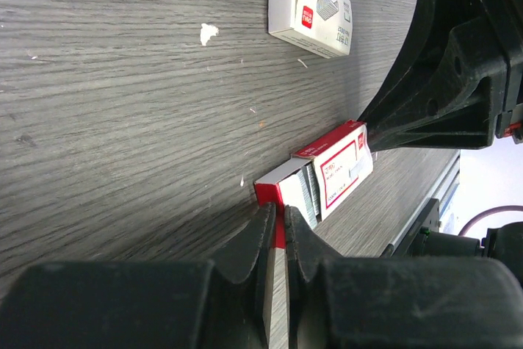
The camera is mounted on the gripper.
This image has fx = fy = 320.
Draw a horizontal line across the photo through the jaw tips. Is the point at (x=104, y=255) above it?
No.
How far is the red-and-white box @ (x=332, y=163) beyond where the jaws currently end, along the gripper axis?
1.3 in.
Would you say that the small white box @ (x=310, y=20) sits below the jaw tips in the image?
No.
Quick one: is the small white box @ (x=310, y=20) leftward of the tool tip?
No.
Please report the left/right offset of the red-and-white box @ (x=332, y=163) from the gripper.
1.1 in to the right.
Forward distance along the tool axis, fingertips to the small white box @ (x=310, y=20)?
2.6 in.
